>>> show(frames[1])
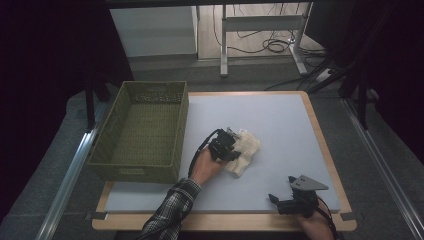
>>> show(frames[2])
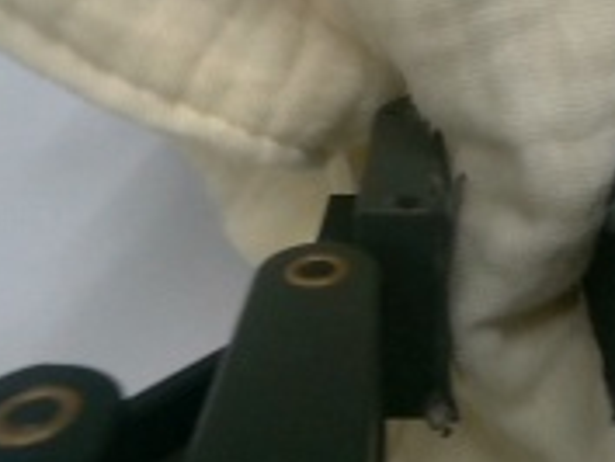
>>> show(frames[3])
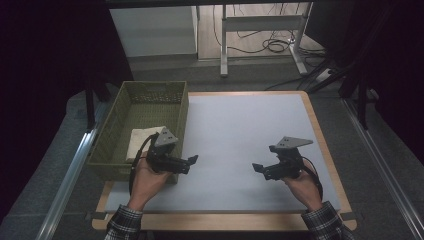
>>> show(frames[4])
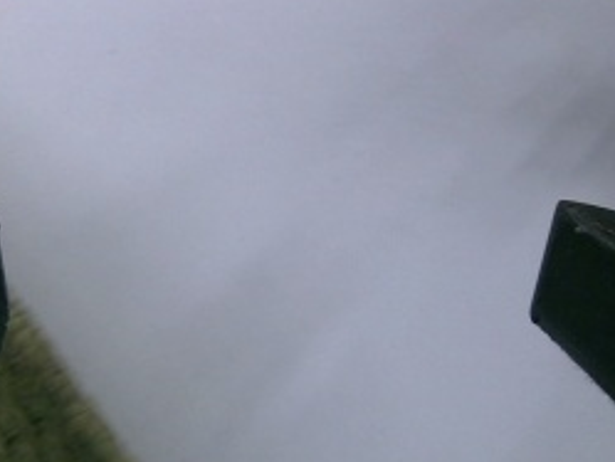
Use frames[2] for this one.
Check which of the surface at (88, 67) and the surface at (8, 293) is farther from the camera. The surface at (8, 293)
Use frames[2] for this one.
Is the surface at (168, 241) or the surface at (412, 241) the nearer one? The surface at (412, 241)
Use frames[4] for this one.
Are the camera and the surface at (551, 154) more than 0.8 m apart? No
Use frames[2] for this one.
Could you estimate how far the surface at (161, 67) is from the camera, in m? 0.101 m
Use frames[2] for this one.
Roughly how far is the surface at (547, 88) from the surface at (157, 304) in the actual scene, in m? 0.075 m
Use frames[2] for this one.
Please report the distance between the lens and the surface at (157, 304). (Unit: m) 0.131 m
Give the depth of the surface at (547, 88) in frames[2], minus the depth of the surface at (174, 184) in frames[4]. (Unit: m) -0.200 m
